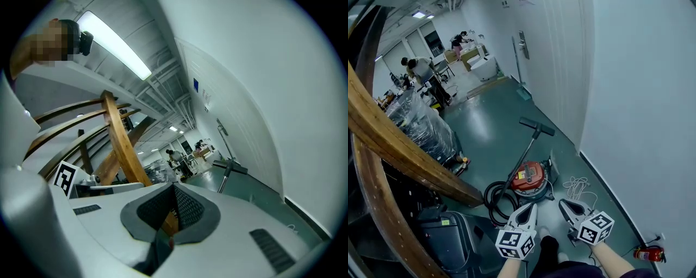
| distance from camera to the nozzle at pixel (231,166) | 1.6 ft |
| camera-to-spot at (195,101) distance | 7.0 ft |
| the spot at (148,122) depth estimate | 7.1 ft |
